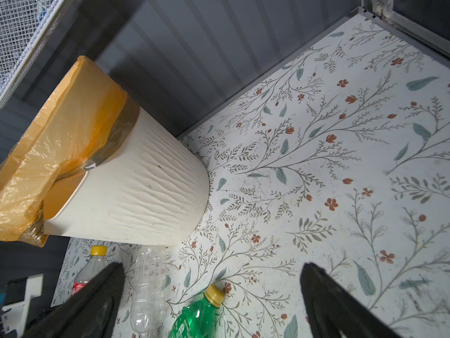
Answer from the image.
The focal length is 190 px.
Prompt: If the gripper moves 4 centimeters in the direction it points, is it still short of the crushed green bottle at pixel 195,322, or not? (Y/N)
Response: Y.

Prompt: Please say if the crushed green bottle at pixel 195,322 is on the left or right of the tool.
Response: Hmm, left.

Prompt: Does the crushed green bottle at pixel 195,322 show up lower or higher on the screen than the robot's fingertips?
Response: The crushed green bottle at pixel 195,322 is lower in the image.

